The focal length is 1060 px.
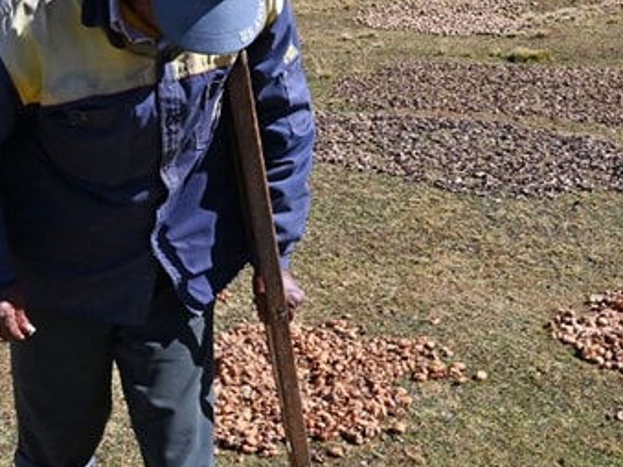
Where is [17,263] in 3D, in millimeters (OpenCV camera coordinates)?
(-815, 81, 2881)

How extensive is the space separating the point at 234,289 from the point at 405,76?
651 cm

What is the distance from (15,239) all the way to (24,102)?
46 centimetres

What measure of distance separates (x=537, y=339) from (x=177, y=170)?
348cm

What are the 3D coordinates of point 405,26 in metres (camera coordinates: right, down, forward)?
(1.30, -2.92, 15.74)

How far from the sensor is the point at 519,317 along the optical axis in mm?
6079

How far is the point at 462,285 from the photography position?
21.2ft

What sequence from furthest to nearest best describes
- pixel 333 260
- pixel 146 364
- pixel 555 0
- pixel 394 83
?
1. pixel 555 0
2. pixel 394 83
3. pixel 333 260
4. pixel 146 364

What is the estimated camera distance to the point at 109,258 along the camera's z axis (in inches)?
110

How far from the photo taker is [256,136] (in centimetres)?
282

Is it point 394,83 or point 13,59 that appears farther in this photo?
point 394,83

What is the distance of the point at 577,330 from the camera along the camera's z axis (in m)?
5.87

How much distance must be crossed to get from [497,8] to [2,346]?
13.5 meters

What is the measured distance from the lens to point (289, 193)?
306 cm

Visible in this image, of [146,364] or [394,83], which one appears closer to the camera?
[146,364]

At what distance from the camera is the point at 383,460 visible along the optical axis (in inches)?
180

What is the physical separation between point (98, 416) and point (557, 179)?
231 inches

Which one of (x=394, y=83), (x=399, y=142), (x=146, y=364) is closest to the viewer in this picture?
(x=146, y=364)

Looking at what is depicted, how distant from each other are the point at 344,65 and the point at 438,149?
400 centimetres

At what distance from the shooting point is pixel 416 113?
10.7m

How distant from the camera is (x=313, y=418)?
189 inches

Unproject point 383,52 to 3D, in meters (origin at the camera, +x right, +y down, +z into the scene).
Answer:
(0.87, -2.25, 13.77)

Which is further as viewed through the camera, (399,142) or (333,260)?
(399,142)
